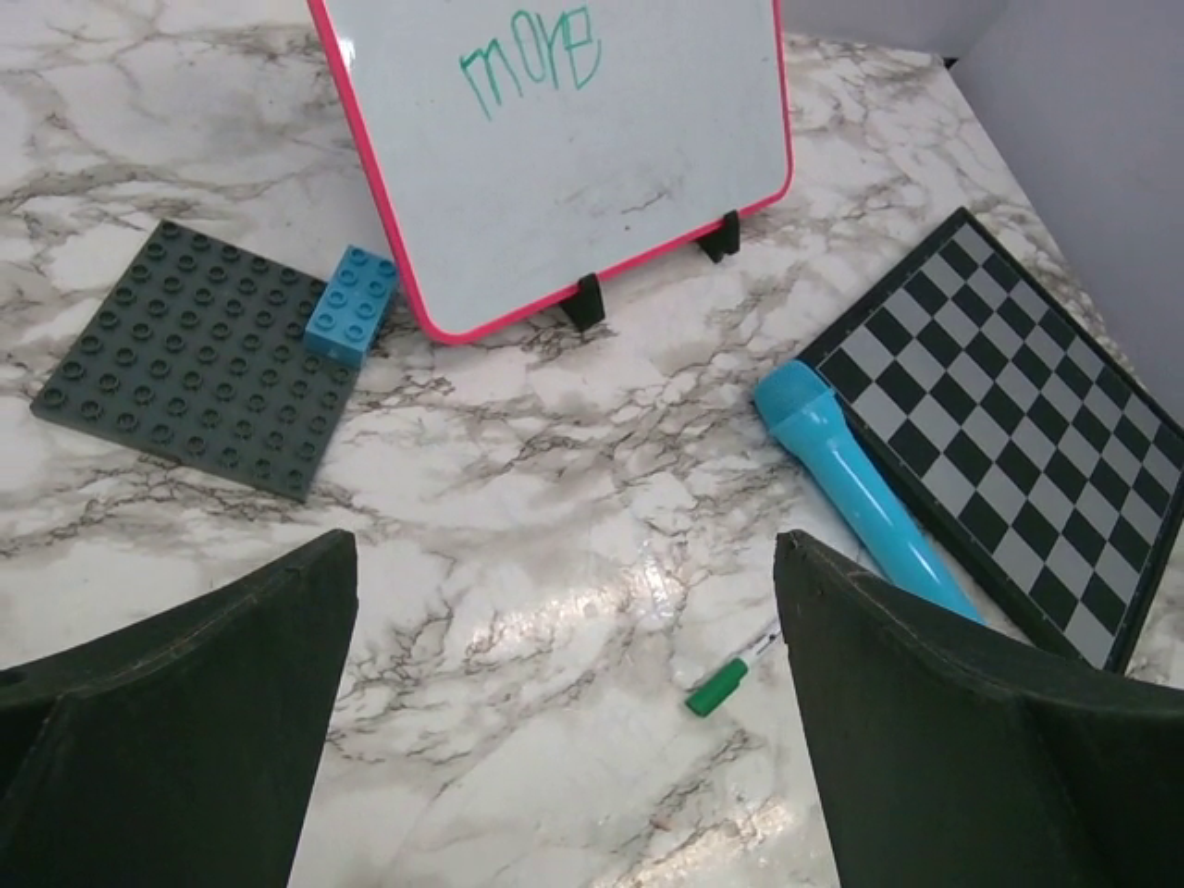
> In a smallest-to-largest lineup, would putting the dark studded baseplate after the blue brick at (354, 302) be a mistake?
No.
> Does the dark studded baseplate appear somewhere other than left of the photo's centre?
No.
